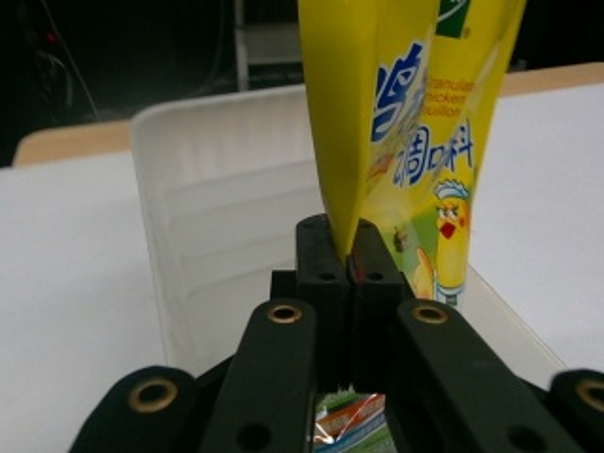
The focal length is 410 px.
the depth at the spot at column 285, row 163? I'd estimate 279 mm.
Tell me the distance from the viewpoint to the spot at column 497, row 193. Close to 333 mm.
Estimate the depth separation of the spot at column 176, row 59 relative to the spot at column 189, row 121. Looks like 1335 mm.
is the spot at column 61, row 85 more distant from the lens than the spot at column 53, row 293 Yes
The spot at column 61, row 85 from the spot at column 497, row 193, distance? Roughly 1802 mm.
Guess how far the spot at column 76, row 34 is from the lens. I'd say 1525 mm.
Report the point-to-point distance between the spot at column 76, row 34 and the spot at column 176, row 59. Somewhere around 380 mm.
